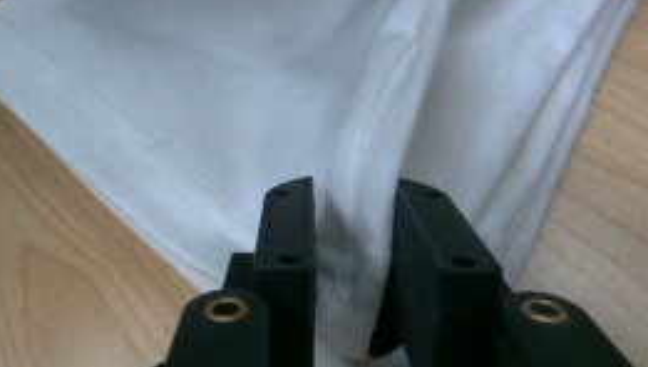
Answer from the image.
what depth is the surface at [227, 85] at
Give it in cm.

Its depth is about 16.4 centimetres.

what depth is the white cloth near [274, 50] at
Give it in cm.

Its depth is about 16.8 centimetres.

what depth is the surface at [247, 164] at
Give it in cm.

Its depth is about 14.3 centimetres.

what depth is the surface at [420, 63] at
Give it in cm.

Its depth is about 12.8 centimetres.

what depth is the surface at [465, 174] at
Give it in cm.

Its depth is about 12.4 centimetres.

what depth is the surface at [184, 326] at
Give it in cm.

Its depth is about 6.5 centimetres.

